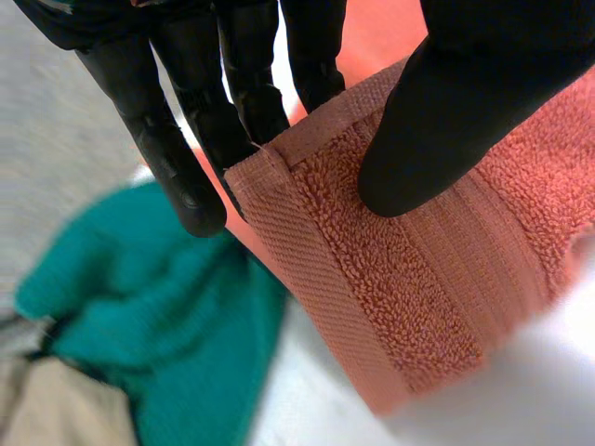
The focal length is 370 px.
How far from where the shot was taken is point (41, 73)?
0.54m

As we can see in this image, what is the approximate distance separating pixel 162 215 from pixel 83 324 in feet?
0.44

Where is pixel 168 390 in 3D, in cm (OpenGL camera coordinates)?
(-8.4, -10.7, -23.6)

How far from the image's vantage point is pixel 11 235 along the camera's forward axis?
0.57m

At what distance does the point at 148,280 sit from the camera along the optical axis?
25.8cm

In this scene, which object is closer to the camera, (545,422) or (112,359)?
(545,422)

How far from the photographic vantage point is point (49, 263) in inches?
10.99

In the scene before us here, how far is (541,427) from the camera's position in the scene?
14.7 cm

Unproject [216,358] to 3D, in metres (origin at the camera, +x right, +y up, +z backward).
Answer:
(-0.052, -0.084, -0.231)

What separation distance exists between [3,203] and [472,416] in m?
0.68

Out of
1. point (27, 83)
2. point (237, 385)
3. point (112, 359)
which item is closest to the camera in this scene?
point (237, 385)

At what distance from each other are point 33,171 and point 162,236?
46.9cm

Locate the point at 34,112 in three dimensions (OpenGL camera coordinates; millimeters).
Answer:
(-401, 173, -551)

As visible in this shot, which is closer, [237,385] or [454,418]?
[454,418]

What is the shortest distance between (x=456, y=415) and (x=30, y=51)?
68.1cm

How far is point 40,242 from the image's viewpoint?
60.0cm

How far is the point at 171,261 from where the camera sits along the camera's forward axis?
0.24 meters

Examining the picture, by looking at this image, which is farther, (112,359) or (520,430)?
(112,359)

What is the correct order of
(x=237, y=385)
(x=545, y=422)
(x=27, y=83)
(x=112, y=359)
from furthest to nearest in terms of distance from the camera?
(x=27, y=83), (x=112, y=359), (x=237, y=385), (x=545, y=422)

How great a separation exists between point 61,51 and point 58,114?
94mm

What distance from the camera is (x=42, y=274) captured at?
0.930 feet

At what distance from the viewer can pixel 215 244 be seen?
244mm

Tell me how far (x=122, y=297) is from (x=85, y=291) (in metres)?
0.03
